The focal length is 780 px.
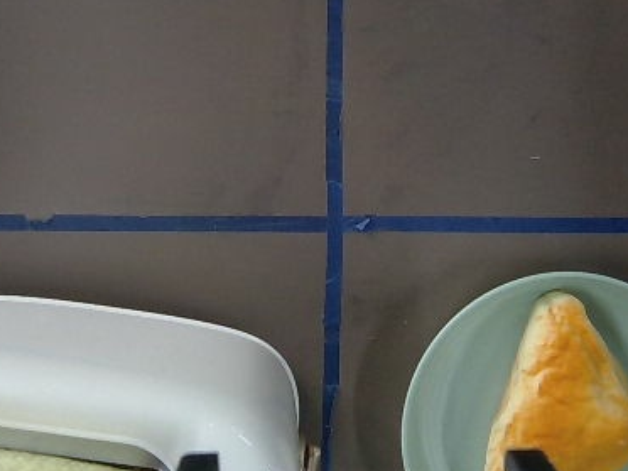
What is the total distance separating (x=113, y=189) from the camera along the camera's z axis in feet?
1.57

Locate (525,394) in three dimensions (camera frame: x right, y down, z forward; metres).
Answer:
(0.125, 0.093, 0.465)

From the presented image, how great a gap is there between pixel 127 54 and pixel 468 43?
0.21m

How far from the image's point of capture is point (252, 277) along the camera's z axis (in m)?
0.49

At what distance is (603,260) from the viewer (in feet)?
1.64

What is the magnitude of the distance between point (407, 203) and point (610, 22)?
0.17 m

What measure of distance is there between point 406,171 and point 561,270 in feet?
0.39

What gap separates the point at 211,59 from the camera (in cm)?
47.4

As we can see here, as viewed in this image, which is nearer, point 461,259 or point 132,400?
point 132,400

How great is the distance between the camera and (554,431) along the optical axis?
0.46 metres

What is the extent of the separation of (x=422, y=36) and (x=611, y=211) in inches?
6.44

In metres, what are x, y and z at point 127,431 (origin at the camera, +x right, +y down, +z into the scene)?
(-0.078, 0.082, 0.330)

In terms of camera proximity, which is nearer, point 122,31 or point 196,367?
point 196,367

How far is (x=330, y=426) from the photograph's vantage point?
501mm

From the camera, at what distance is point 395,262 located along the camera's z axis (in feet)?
1.62

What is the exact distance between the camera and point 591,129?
0.49 meters

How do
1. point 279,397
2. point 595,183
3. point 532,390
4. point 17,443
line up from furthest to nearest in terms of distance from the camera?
1. point 595,183
2. point 532,390
3. point 279,397
4. point 17,443

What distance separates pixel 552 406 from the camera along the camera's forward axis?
1.500 feet

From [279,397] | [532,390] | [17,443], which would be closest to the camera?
[17,443]

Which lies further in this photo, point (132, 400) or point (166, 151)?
point (166, 151)

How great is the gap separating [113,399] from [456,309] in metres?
0.24

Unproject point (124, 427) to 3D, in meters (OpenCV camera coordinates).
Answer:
(-0.080, 0.081, 0.330)

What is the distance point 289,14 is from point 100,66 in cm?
12.0
